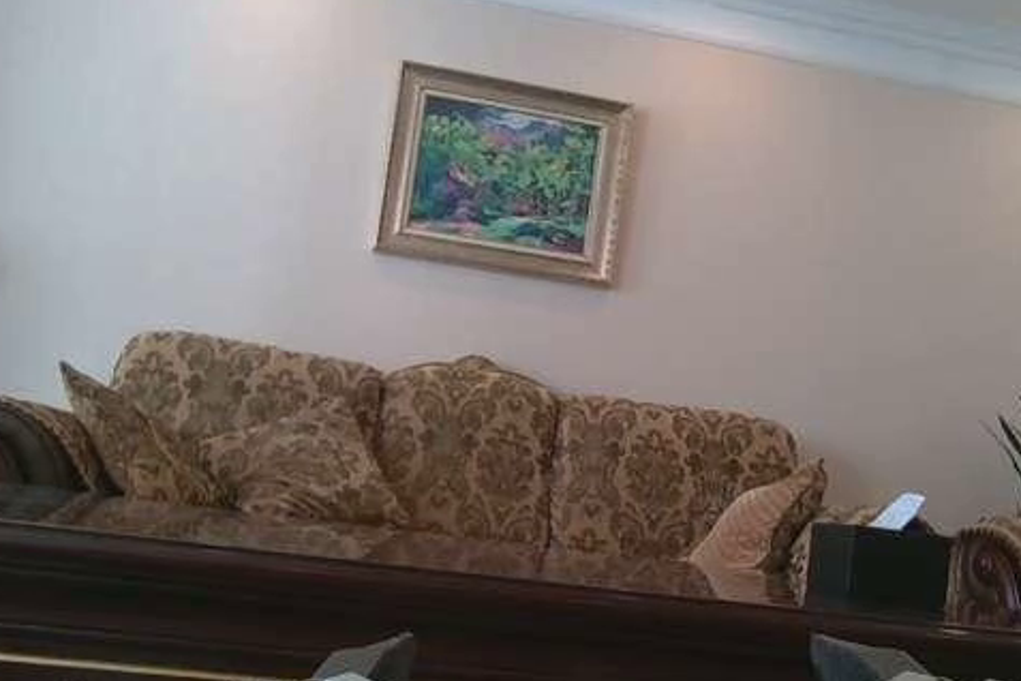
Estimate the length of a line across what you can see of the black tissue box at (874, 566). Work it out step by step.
True size ~ 15.2 cm
Edges: (809, 562), (946, 571)
Apparent size = sqrt((946 - 809)**2 + (571 - 562)**2) = 137 px
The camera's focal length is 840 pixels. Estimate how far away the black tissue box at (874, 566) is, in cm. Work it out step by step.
Distance = focal length * true size / apparent size = 840 * 15.2 / 137 = 93.2 cm
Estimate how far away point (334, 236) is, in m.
2.723
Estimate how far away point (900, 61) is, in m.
3.039
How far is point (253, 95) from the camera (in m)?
2.706
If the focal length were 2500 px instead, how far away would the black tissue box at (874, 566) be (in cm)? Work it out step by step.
Distance = focal length * true size / apparent size = 2500 * 15.2 / 137 = 277.4 cm
